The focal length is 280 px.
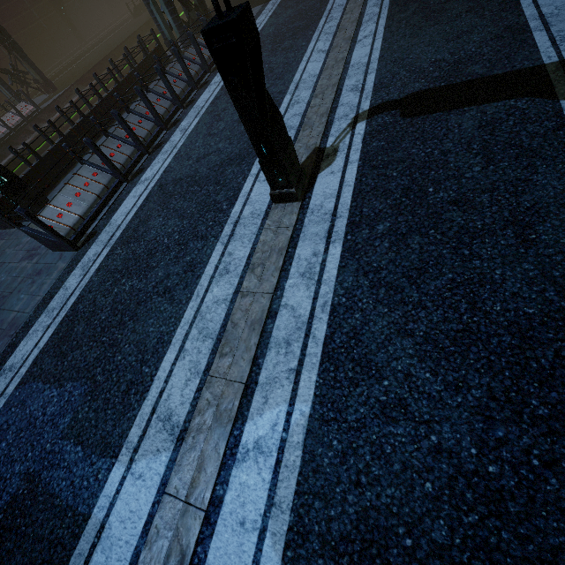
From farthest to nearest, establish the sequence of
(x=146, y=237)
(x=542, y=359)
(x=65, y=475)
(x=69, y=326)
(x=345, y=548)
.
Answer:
(x=146, y=237) → (x=69, y=326) → (x=65, y=475) → (x=542, y=359) → (x=345, y=548)

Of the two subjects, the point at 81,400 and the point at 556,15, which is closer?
the point at 81,400

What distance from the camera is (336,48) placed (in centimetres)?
784

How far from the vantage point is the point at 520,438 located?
2340mm

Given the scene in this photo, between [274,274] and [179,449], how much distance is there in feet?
8.09

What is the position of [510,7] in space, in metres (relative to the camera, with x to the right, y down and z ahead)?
(4.88, -5.88, 6.04)

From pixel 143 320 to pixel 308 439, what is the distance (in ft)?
10.5

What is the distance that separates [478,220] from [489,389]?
2093mm

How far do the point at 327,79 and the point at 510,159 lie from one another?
5.04m

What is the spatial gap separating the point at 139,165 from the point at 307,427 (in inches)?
323

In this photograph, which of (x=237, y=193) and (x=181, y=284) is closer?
(x=181, y=284)

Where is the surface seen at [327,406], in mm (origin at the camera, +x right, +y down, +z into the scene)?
(477, 1300, 2961)

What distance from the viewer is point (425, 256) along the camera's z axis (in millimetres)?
3527

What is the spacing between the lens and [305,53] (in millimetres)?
8469

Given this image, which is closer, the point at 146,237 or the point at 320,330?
the point at 320,330

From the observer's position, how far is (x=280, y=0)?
13008 mm

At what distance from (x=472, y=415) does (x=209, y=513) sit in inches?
106

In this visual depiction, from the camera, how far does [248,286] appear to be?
4195 mm

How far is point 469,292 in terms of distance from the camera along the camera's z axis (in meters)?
3.11

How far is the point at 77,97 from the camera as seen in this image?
1838 cm

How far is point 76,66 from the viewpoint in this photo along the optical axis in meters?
23.9

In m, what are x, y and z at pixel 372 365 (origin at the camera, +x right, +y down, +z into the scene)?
(0.97, 0.90, 3.03)

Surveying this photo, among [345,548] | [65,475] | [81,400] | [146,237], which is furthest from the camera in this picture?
[146,237]
